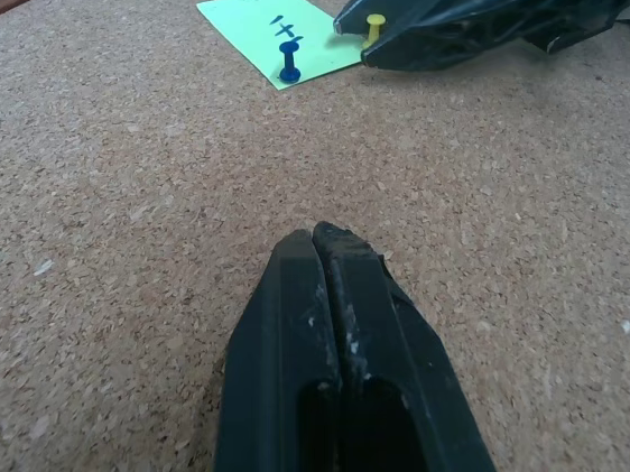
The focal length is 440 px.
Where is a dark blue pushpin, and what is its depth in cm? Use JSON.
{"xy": [290, 74], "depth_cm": 15.8}
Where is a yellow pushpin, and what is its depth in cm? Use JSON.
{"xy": [374, 20], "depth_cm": 16.8}
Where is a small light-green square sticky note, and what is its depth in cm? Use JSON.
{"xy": [258, 20], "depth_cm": 19.1}
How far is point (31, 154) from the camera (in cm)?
12.7
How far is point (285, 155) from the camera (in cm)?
13.2
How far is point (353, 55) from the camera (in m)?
0.17
